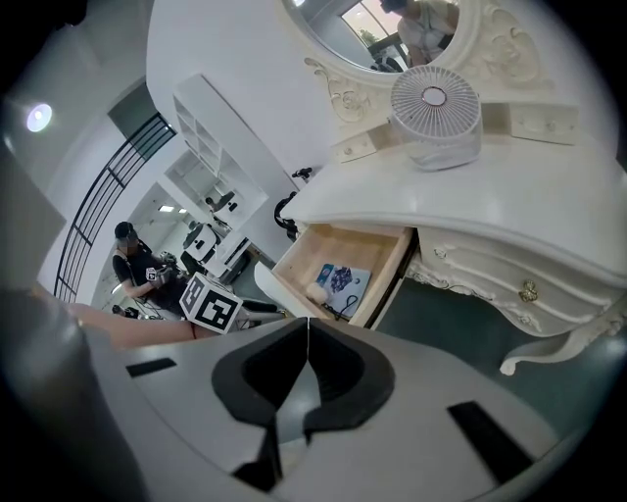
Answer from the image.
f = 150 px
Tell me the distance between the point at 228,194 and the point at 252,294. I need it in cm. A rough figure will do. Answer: Best guess: 177 cm.
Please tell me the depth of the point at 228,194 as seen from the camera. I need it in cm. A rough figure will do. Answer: Looks like 231 cm.
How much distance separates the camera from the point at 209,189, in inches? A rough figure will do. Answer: Somewhere near 122 in.
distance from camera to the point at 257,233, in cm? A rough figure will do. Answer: It's about 112 cm away.
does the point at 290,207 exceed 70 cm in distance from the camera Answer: Nope.
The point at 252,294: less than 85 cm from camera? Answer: Nope.
